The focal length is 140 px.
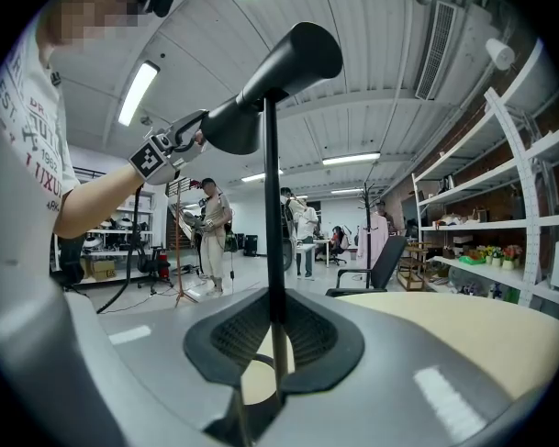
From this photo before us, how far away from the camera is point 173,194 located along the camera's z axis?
6200mm

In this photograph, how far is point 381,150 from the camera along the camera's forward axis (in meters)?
2.674

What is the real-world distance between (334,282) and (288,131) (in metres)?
3.146

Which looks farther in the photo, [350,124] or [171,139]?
[350,124]

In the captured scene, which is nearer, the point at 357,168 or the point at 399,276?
the point at 399,276

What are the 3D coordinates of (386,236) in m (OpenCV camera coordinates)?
(1.466, 0.176, 1.612)

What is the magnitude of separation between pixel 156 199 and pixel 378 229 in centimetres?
440.8

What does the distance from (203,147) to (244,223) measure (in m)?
4.970

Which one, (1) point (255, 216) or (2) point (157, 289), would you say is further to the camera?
(1) point (255, 216)

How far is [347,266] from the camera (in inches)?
150.38

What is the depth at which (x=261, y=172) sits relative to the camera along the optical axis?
13.487 ft

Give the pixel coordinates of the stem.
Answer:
(271, 173)

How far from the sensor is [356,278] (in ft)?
8.742

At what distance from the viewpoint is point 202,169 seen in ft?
11.889

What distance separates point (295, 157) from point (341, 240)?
9.038 feet

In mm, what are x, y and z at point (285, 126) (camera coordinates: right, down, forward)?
(102, -1777, 2218)

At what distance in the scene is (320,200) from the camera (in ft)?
17.340

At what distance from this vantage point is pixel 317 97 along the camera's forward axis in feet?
5.061
